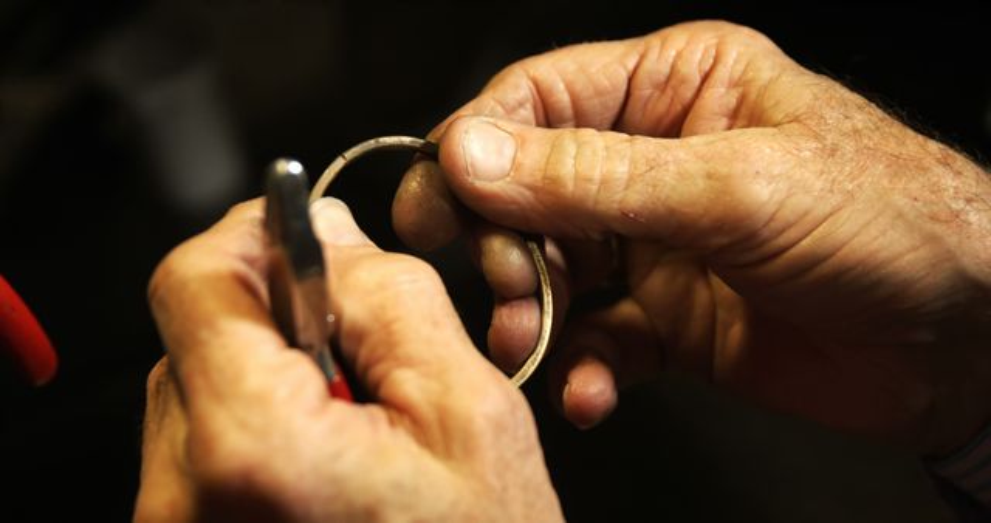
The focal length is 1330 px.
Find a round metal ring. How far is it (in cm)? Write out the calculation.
Pixel: (530, 245)
Opposite edges: (356, 146), (548, 328)
Apparent size = √((548 - 356)² + (328 - 146)²) = 265 px
True size ≈ 6.0 cm
Distance = focal length · true size / apparent size = 1330 · 6.0 / 265 = 30.1 cm
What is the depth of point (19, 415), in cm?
40.1
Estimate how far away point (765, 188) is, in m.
0.293
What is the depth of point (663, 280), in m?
0.366
